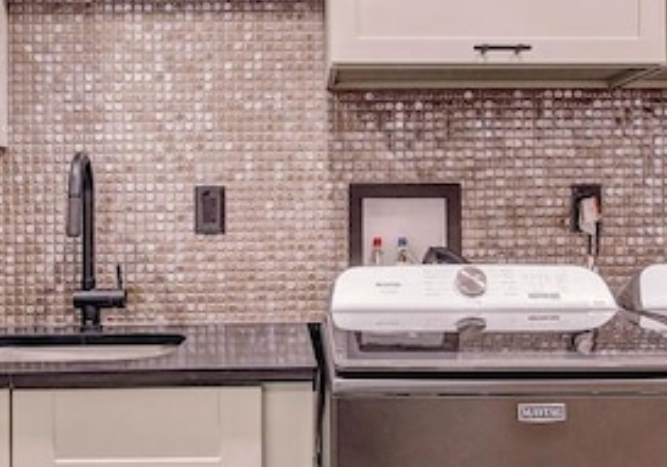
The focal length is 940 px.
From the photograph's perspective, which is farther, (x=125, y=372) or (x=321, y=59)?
(x=321, y=59)

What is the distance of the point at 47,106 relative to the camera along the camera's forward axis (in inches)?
86.1

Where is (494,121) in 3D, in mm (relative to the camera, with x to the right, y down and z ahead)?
(384, -270, 2258)

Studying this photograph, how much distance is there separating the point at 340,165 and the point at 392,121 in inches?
6.4

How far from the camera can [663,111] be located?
89.9 inches

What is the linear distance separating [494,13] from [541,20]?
10 centimetres

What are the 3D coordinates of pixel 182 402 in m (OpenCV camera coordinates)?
(-0.26, 0.29, 1.62)

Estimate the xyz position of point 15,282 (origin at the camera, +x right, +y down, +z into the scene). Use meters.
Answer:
(-0.75, 0.12, 2.19)

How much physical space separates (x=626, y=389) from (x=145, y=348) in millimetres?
1074

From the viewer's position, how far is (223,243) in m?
2.22

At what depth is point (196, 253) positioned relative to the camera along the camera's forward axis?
7.28ft

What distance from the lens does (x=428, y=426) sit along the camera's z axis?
1471 millimetres

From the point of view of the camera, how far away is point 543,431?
148 cm

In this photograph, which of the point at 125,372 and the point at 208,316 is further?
the point at 208,316

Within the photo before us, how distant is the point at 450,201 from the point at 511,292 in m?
0.30

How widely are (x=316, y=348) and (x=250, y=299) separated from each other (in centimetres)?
37

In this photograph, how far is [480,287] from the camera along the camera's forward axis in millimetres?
2012

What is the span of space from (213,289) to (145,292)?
0.16m

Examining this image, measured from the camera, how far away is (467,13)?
1.90 metres

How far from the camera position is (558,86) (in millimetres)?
2246
